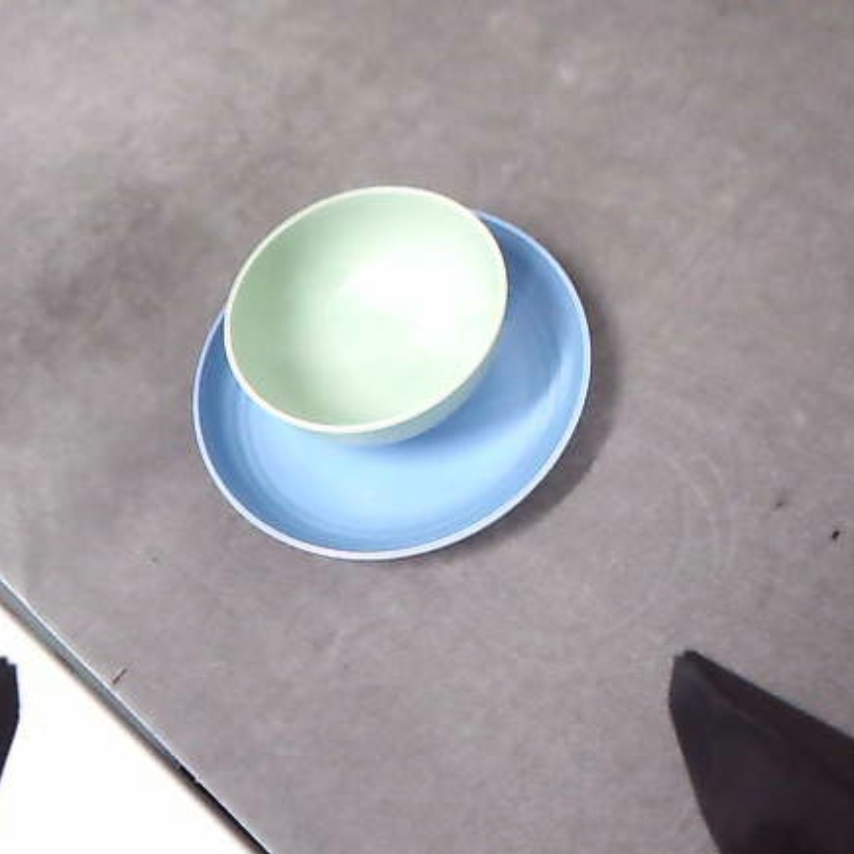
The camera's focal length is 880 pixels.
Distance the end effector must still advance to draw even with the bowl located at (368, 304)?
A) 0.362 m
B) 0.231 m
A) 0.362 m
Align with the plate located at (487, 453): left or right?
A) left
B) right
B) right
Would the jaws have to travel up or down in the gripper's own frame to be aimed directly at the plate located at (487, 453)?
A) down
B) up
A) down
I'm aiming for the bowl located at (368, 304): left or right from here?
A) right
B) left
A) right
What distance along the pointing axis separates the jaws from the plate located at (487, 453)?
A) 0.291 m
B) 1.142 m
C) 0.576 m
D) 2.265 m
A) 0.291 m
